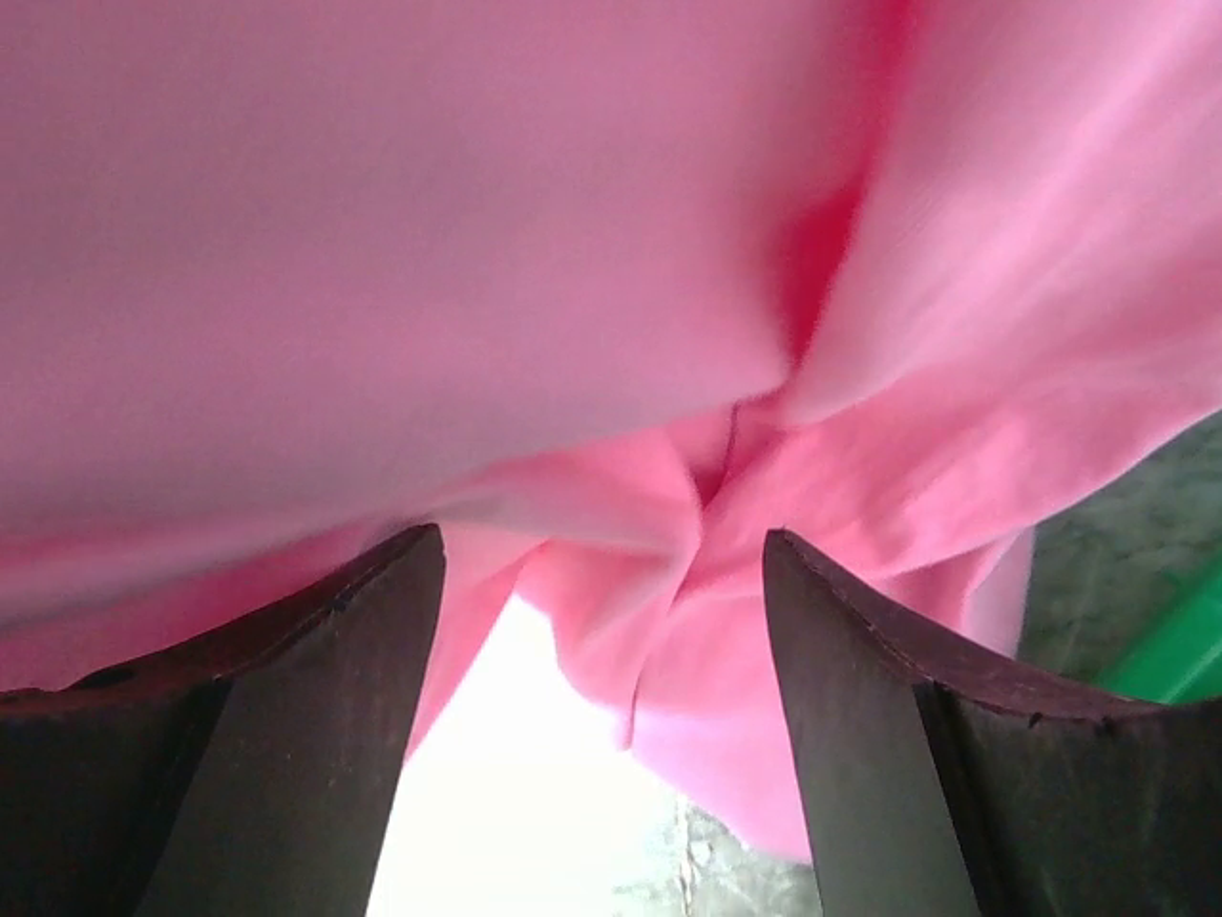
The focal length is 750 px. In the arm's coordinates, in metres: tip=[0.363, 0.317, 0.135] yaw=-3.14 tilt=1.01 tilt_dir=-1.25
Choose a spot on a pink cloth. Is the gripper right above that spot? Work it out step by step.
Pink cloth: pixel (613, 287)
Going straight down, the gripper lands at: (627, 544)
Error right in the picture ≈ 0.013 m
Error up in the picture ≈ 0.046 m
Picture right, in the arm's axes = (cos(yaw), sin(yaw)) = (cos(-3.14), sin(-3.14)) = (-1.000, -0.002)
Picture up, in the arm's axes = (-sin(yaw), cos(yaw)) = (0.002, -1.000)
Move = error right × picture right + error up × picture up = 0.013 × (-1.000, -0.002) + 0.046 × (0.002, -1.000) = (-0.013, -0.046) m
Target = tip + move = (0.363, 0.317) + (-0.013, -0.046) = (0.350, 0.271) m
Distance to move = √((-0.013)² + (-0.046)²) = 0.048 m
Lined up (within 0.02 m)? 0.048 ≥ 0.02, so no
